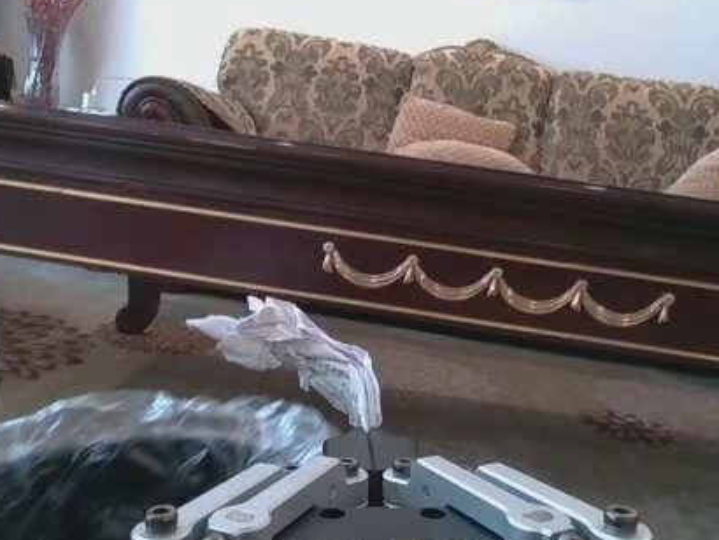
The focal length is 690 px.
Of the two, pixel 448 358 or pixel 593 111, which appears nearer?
pixel 448 358

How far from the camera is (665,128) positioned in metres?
2.553

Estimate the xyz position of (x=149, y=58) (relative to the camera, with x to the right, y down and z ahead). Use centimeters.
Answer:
(-92.3, -92.9, 300.2)

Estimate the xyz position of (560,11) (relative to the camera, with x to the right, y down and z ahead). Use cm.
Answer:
(81.3, -105.1, 284.5)

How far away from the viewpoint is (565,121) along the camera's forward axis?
2596 mm

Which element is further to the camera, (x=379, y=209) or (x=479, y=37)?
(x=479, y=37)

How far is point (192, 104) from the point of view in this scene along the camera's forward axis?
2121mm

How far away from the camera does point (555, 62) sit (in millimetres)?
2873

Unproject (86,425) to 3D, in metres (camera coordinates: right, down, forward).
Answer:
(-0.140, 0.080, 0.344)

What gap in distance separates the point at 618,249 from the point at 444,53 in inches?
78.40

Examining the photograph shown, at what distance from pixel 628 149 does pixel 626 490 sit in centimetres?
166.4

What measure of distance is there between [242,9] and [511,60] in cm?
115.5

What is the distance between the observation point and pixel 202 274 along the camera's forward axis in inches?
36.47

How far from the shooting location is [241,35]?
2693 millimetres

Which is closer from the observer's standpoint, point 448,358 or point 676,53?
point 448,358

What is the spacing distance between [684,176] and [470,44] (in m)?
0.959

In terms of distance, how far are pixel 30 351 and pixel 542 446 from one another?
3.561 feet

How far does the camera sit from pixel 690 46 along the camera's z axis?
9.242ft

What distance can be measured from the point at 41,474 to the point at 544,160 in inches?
97.47

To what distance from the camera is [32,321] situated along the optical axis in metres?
1.646

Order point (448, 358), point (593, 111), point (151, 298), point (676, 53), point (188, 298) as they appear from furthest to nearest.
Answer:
1. point (676, 53)
2. point (593, 111)
3. point (188, 298)
4. point (448, 358)
5. point (151, 298)

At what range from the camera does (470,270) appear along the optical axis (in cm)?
90.1

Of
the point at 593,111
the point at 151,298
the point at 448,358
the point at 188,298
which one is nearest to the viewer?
the point at 151,298
